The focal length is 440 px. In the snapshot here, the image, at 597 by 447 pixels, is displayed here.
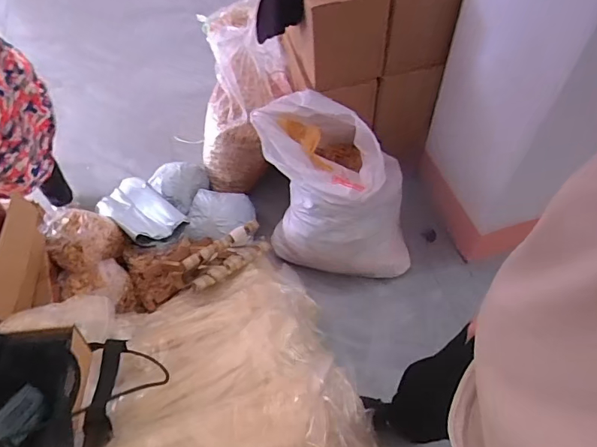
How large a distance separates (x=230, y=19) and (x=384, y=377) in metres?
1.35

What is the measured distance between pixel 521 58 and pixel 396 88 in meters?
0.39

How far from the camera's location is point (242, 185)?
5.463 ft

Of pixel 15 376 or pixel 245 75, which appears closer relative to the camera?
pixel 15 376

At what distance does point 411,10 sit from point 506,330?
44.94 inches

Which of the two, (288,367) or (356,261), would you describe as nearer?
(288,367)

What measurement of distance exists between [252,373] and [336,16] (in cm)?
92.3

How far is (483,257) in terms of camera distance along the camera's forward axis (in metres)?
1.63

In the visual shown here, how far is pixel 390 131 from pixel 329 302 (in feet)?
2.10

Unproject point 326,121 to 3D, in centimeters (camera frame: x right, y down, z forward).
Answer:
(8.6, -31.9, 136.5)

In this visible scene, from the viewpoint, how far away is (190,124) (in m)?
2.16

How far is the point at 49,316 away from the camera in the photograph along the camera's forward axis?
0.91 metres

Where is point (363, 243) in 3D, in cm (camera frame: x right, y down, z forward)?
(21.2, 6.4, 141.9)

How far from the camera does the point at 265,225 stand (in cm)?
177.7

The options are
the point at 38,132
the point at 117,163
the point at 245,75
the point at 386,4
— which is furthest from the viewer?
the point at 117,163

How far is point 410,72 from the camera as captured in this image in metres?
1.40

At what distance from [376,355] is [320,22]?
1.02 metres

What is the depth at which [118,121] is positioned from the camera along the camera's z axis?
2109 millimetres

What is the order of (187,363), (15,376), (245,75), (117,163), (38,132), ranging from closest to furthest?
(15,376), (187,363), (38,132), (245,75), (117,163)

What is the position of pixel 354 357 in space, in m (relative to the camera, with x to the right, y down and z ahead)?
(0.182, 0.440, 1.439)

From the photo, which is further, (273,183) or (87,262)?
(273,183)

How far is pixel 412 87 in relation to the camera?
1.45 metres

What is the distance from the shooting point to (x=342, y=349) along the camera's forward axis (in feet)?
4.71
